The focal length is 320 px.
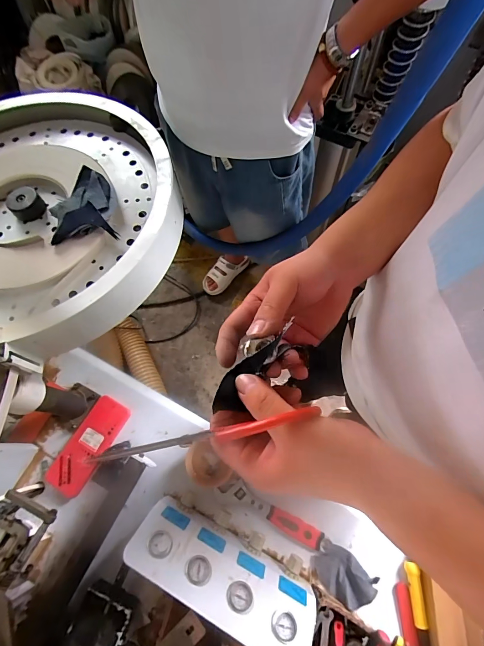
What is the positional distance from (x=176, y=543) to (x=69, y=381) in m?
0.506

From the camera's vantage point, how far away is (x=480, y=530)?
0.232 meters

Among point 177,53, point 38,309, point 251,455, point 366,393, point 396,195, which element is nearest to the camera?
point 251,455

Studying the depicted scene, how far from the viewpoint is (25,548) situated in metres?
0.609

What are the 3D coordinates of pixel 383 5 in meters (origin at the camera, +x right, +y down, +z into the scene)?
(0.214, -0.482, 0.486)

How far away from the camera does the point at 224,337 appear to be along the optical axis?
0.286 metres

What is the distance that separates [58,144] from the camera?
734 millimetres

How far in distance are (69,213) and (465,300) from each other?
67.5 centimetres

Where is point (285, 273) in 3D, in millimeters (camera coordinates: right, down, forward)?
(39, -44, 283)

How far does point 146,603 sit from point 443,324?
32.73 inches

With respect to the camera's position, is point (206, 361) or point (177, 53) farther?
point (206, 361)

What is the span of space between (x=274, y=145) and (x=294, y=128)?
0.168 feet

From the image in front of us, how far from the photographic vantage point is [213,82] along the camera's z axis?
0.539 metres

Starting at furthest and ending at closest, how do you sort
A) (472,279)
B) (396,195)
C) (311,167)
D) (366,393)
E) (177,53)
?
1. (311,167)
2. (177,53)
3. (366,393)
4. (396,195)
5. (472,279)

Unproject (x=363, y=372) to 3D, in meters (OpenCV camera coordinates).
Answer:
(0.156, 0.064, 0.411)

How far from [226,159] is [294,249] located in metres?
0.435

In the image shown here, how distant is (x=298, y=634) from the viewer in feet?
1.855

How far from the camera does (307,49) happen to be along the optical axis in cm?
64.0

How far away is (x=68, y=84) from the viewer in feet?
5.122

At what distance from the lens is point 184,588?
576 millimetres

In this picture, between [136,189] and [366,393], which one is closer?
[366,393]

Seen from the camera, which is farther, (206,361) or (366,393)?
(206,361)

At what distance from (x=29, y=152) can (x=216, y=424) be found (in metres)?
0.806
